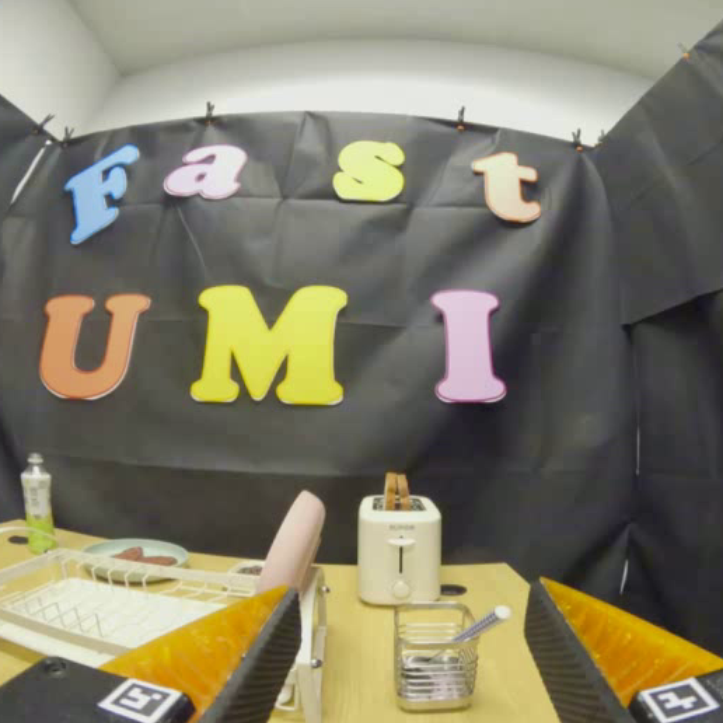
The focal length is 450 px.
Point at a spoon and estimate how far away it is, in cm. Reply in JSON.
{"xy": [478, 627], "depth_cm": 33.1}
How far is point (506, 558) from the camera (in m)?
0.98
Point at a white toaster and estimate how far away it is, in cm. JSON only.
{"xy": [400, 549], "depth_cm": 61.9}
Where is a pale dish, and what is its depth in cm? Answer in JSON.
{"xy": [135, 554], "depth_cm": 67.5}
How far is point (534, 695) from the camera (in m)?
0.34
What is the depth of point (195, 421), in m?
0.91
